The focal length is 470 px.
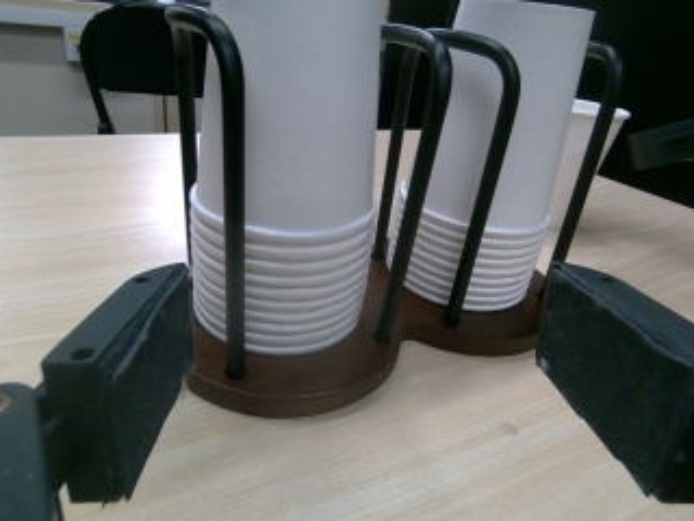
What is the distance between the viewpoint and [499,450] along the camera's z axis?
17.3cm

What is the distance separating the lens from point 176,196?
345 millimetres

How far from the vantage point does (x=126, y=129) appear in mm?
1393

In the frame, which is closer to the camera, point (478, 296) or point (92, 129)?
point (478, 296)

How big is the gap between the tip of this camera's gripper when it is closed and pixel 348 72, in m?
0.076

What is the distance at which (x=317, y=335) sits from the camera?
0.609ft

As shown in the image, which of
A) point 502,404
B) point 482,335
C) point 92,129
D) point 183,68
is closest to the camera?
point 183,68

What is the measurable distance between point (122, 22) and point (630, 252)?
2.878 feet

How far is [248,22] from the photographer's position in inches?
5.46

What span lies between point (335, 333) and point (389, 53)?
1.445 m

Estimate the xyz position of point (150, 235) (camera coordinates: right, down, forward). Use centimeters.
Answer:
(-12.2, -1.5, 28.4)

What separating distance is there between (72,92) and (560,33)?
4.757ft

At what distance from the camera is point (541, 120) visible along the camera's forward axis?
19.7 cm

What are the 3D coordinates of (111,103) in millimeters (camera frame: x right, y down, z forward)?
(-692, -462, 1339)

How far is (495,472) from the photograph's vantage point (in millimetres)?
164

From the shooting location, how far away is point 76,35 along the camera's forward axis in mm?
1221

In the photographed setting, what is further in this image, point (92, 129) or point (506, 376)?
point (92, 129)

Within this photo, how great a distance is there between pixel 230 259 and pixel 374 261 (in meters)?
0.125

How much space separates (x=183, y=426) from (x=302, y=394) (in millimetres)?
43

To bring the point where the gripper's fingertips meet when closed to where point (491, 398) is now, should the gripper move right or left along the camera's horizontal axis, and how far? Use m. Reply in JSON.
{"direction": "right", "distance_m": 0.056}

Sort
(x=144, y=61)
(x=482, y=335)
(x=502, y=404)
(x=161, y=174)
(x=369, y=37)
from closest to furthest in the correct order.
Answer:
(x=369, y=37) < (x=502, y=404) < (x=482, y=335) < (x=161, y=174) < (x=144, y=61)

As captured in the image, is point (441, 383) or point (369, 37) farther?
point (441, 383)

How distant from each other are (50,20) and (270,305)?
1400 millimetres

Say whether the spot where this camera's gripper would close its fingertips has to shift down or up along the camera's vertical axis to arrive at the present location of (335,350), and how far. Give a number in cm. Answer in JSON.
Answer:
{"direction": "down", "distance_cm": 2.9}

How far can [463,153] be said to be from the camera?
0.672 feet

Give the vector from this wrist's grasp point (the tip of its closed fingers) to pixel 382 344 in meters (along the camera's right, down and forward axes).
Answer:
(0.012, 0.028, 0.086)

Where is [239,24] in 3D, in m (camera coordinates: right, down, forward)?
(-0.033, -0.071, 0.140)
